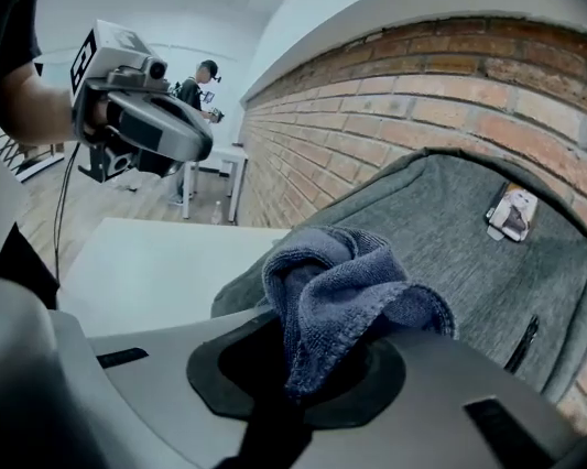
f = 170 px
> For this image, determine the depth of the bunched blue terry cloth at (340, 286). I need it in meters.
About 0.084 meters
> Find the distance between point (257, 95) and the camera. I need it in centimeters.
About 161.1 centimeters
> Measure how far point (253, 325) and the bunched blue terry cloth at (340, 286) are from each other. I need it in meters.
About 0.049 meters
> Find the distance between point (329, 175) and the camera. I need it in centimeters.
About 45.5 centimeters
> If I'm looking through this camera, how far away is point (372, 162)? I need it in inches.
About 12.9 inches
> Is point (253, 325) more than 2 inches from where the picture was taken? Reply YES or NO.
YES
